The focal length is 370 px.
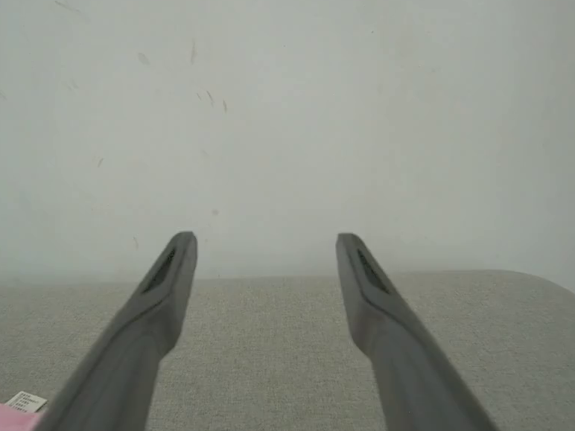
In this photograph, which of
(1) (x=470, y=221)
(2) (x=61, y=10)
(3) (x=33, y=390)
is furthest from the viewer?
(1) (x=470, y=221)

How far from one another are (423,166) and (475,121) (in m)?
0.09

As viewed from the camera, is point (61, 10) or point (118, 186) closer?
point (61, 10)

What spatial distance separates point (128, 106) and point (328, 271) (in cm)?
38.1

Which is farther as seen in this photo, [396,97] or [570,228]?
[570,228]

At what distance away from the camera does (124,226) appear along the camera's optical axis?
54.2 cm

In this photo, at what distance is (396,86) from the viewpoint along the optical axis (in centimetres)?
47.4

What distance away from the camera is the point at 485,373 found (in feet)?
1.01

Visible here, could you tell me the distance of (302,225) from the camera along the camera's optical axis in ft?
1.83

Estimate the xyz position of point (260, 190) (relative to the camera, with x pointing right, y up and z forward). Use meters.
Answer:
(-0.040, 0.035, 0.529)

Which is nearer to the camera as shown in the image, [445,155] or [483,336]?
[483,336]

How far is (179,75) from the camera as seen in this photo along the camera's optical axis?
45.1cm

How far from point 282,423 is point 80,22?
0.48 metres

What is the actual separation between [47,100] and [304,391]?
0.46m

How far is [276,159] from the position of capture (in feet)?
1.67

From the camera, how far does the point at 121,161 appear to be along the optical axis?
49.6 centimetres

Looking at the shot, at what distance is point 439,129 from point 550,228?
0.25 metres

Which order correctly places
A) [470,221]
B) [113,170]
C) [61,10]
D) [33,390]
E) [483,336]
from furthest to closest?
1. [470,221]
2. [113,170]
3. [61,10]
4. [483,336]
5. [33,390]

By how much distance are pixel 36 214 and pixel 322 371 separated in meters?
0.47

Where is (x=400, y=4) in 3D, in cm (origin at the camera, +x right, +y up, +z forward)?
(13.5, 25.2, 43.0)

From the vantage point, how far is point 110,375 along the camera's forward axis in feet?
0.22

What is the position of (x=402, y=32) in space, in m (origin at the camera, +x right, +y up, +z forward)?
(0.141, 0.225, 0.444)

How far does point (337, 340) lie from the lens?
33.9cm
